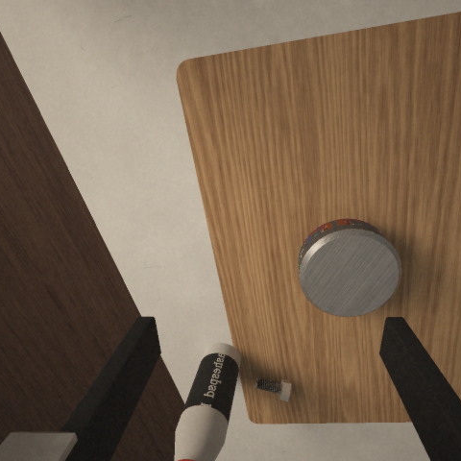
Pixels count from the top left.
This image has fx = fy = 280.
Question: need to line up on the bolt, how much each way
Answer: 0.9 cm to the right, 18.2 cm down

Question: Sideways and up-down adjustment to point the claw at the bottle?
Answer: 5.2 cm to the left, 13.4 cm down

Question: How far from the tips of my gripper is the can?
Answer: ~11.6 cm

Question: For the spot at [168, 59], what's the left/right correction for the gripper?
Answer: 7.9 cm to the left

